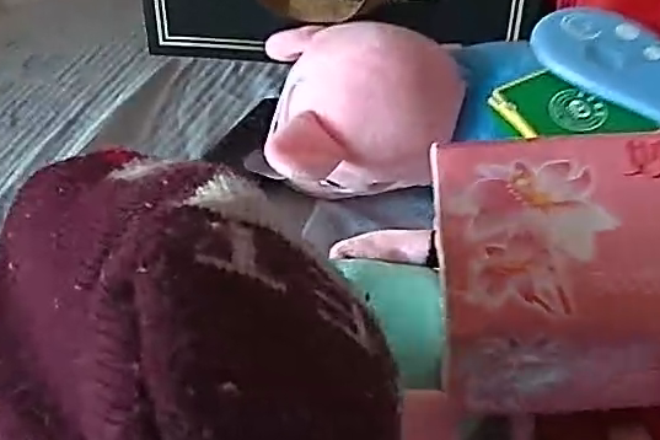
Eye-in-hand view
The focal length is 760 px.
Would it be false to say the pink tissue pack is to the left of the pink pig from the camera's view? Yes.
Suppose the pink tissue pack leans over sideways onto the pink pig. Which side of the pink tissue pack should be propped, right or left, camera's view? Left.
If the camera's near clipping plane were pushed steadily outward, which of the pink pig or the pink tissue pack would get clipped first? The pink tissue pack.
